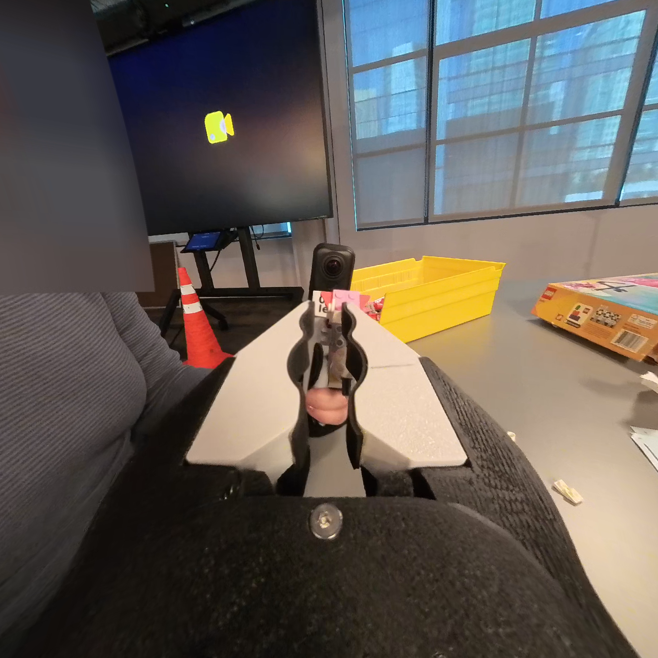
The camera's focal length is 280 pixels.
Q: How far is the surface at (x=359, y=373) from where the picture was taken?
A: 0.1 metres
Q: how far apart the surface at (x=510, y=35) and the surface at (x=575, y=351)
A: 3.2 metres
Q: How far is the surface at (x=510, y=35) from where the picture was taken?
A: 2.2 metres
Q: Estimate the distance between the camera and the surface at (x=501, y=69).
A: 2.3 metres
